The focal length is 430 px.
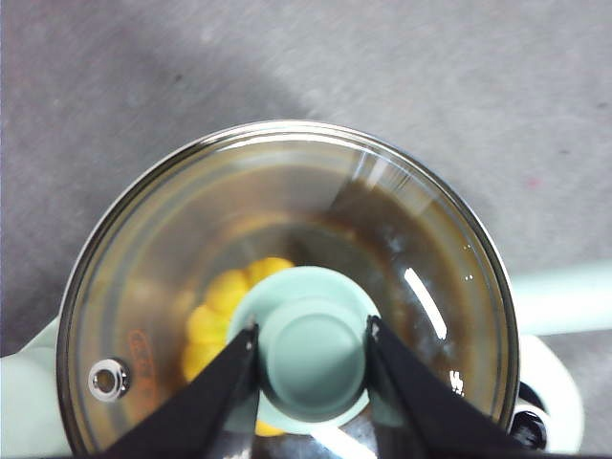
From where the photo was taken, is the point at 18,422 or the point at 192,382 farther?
the point at 18,422

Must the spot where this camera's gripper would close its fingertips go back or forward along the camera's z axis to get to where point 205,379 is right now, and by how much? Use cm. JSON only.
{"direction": "back", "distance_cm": 3.4}

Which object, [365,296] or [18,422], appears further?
[18,422]

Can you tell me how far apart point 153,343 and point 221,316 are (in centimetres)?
2.8

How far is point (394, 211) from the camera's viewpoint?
0.552ft

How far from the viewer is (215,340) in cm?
17.4

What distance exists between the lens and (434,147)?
1.071 ft

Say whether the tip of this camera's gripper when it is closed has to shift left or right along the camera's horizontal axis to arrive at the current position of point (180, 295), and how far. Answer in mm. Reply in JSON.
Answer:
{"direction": "left", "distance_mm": 51}

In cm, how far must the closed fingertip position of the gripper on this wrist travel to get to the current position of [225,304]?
6.3

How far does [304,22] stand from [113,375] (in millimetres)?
287

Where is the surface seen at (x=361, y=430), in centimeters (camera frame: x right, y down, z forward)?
(1.7, 7.1, 15.4)

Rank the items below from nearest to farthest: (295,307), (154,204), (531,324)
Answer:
(295,307) → (154,204) → (531,324)

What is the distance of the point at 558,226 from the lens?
324 mm

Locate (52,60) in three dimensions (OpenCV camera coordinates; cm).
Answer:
(-18.9, -12.3, 31.5)

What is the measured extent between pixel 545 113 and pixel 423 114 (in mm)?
96

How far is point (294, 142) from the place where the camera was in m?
0.163

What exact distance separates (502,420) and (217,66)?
0.288 meters

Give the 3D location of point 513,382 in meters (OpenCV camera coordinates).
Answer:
(0.071, 0.054, 0.154)

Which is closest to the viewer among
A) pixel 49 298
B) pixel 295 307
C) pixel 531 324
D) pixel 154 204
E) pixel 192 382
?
pixel 192 382

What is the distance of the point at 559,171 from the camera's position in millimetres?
331

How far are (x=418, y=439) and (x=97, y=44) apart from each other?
13.64 inches

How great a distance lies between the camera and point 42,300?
0.289 meters

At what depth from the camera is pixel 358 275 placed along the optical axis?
0.170 meters

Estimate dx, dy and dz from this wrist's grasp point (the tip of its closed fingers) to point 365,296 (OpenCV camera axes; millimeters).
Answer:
(14, -10, 4)

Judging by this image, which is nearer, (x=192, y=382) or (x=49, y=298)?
(x=192, y=382)

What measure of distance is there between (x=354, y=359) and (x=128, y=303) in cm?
8.7

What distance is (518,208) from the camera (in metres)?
0.324
